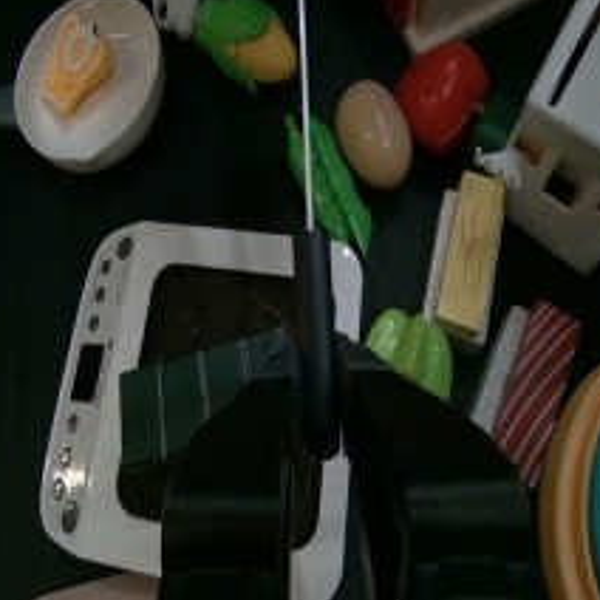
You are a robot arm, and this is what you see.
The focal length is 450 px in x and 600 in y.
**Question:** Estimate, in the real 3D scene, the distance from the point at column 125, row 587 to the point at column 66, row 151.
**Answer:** Approximately 241 millimeters.

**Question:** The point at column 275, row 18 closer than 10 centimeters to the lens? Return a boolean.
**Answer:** false

